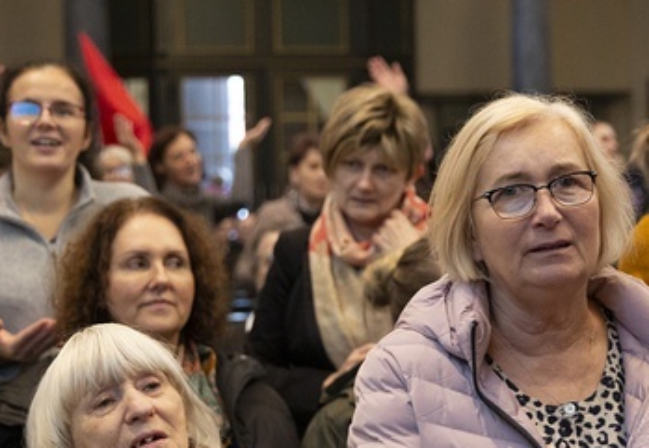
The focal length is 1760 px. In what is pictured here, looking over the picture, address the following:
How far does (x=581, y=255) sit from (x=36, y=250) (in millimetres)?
2003

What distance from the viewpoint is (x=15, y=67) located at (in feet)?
15.5

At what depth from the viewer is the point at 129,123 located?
873 centimetres

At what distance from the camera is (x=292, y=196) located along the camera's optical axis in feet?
28.3

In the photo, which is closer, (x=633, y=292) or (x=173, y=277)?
(x=633, y=292)

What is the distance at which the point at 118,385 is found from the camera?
3.04 m

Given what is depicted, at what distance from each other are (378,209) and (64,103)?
837 millimetres

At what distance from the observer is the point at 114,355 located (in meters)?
3.04

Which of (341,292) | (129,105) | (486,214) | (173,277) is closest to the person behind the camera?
(486,214)

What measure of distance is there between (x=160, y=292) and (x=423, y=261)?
599 millimetres

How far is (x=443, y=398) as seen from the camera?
8.64 ft

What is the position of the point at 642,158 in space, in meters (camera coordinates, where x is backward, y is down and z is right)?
(-3.90, -0.15, 0.71)

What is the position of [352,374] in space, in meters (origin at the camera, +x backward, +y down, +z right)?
(-4.00, 0.34, 0.06)

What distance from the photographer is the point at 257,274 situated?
7989 millimetres

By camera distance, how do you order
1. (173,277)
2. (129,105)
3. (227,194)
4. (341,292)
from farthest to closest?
1. (227,194)
2. (129,105)
3. (341,292)
4. (173,277)

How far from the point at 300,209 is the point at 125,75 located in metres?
9.35

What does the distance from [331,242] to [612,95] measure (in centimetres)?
1492

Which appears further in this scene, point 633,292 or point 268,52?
point 268,52

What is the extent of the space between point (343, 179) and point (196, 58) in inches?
500

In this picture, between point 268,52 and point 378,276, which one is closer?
point 378,276

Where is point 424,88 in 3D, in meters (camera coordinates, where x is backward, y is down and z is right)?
(-18.51, -1.43, 1.05)

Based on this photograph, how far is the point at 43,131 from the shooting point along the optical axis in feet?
14.7

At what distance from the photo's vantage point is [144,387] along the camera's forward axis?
3.06m
